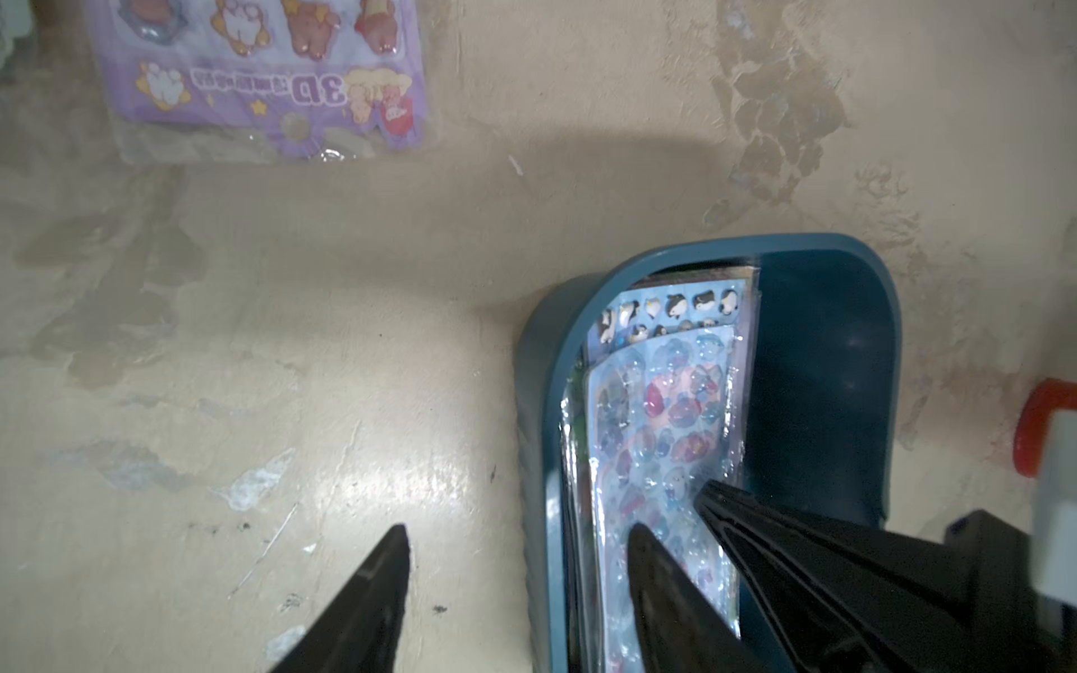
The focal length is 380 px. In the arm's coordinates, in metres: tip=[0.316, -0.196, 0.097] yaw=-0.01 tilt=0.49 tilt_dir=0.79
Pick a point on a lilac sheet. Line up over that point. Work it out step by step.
Lilac sheet: at (262, 77)
Where the gripper would land: (460, 423)
Offset right in the image ~ -0.065 m
Offset up in the image ~ 0.126 m
Image right, in the arm's axes = (cos(yaw), sin(yaw)) = (cos(-0.01), sin(-0.01)) = (1.000, -0.010)
Image up, in the arm's axes = (-sin(yaw), cos(yaw)) = (0.010, 1.000)
Move = offset right * image right + offset up * image up = -0.065 * (1.000, -0.010) + 0.126 * (0.010, 1.000) = (-0.064, 0.127) m
Goal = tip + move = (0.316, -0.196) + (-0.064, 0.127) = (0.252, -0.069) m
Distance to move = sqrt((-0.064)**2 + 0.127**2) = 0.142 m
Lined up before the move (within 0.02 m)? 0.142 >= 0.02, so no
